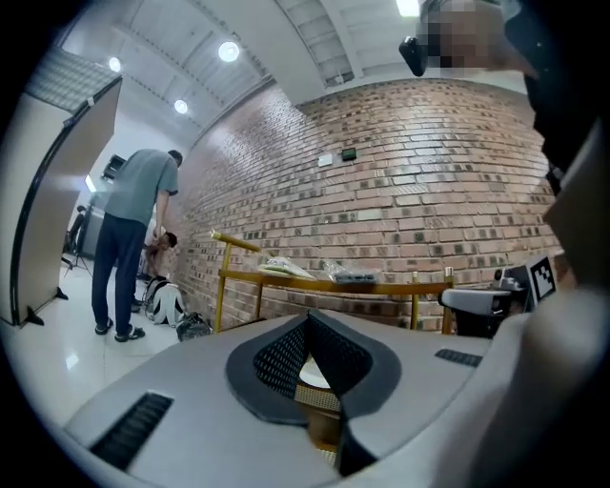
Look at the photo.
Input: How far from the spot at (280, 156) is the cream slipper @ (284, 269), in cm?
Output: 107.4 centimetres.
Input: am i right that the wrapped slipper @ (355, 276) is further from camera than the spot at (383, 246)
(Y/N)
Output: N.
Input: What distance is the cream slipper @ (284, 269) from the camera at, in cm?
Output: 31.9 centimetres.
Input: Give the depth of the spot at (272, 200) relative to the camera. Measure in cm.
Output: 95.2 centimetres.
